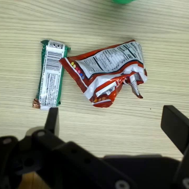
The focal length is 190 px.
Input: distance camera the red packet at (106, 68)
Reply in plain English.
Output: The red packet at (106, 68) lies at roughly 31.3 centimetres from the camera.
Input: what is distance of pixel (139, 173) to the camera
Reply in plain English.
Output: The depth of pixel (139, 173) is 8.6 centimetres.
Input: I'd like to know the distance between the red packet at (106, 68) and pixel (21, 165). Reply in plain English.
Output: Straight-line distance, the red packet at (106, 68) to pixel (21, 165): 23.5 centimetres.
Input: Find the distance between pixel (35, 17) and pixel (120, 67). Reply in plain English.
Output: Straight-line distance, pixel (35, 17) to pixel (120, 67): 17.5 centimetres.
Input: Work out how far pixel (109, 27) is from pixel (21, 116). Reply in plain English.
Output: Straight-line distance, pixel (109, 27) to pixel (21, 116): 24.0 centimetres.
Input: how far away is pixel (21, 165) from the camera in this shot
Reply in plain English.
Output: From the lens, pixel (21, 165) is about 10.0 centimetres away.
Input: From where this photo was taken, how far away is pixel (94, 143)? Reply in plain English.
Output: In camera coordinates, pixel (94, 143) has a depth of 40.2 centimetres.
